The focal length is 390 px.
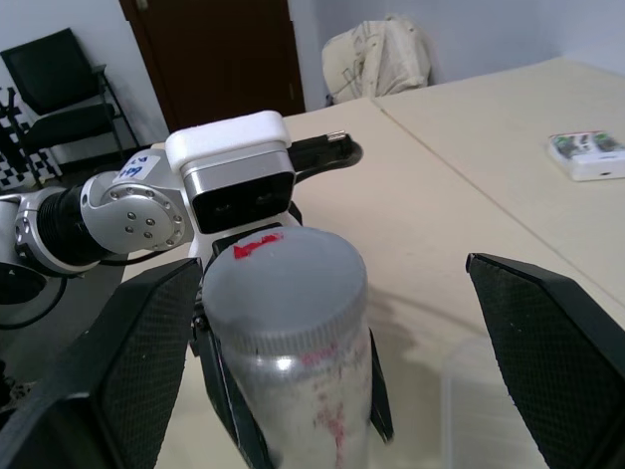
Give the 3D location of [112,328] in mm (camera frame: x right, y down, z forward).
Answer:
(-33, 15, 64)

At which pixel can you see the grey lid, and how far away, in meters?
[283, 286], 0.103 meters

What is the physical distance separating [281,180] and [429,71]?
127.6 centimetres

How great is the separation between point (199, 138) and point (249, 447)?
4.27 inches

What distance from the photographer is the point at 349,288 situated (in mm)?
102

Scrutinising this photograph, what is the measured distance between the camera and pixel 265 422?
0.111 meters

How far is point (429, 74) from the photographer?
130.5 cm

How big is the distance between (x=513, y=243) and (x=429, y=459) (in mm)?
239

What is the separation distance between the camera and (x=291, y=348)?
9.4 cm

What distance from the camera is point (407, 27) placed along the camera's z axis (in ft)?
4.093

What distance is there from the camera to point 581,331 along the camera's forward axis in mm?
64

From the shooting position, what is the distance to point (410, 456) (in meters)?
0.252

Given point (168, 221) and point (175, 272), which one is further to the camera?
point (168, 221)

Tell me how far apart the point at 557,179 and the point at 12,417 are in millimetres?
555

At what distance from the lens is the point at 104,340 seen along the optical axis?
0.062m

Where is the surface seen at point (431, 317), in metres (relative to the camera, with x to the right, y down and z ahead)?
(0.102, 0.071, 0.339)

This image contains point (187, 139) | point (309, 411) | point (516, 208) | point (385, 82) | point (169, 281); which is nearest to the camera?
point (169, 281)

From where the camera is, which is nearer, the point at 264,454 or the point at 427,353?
the point at 264,454
